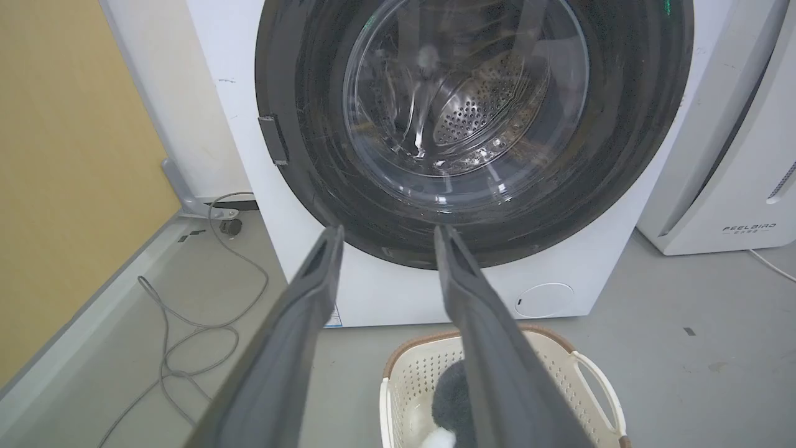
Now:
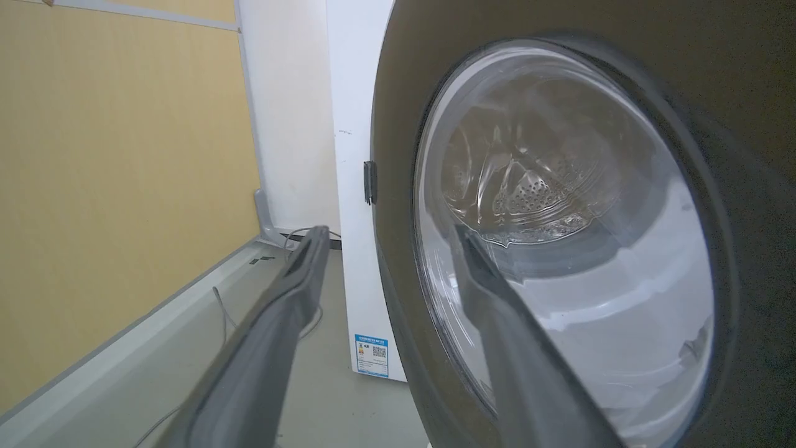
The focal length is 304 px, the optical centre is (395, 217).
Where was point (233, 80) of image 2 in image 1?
[95, 31]
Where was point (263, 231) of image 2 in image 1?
[185, 204]
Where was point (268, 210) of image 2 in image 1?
[184, 180]
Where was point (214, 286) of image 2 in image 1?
[140, 275]
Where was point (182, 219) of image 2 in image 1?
[78, 211]
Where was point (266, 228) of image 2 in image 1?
[187, 200]
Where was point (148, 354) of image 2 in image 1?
[86, 360]
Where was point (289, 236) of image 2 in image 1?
[213, 204]
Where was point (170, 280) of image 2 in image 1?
[86, 280]
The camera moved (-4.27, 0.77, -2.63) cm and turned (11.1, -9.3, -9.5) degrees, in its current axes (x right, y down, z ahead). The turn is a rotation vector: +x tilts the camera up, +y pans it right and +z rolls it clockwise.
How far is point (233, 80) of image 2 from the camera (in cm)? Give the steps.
Same point in image 1: (95, 31)
Lens distortion: too large to triangulate
Depth ≈ 90.9 cm
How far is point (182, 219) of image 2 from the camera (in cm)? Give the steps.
Same point in image 1: (78, 211)
Lens distortion: too large to triangulate
Depth ≈ 82.3 cm
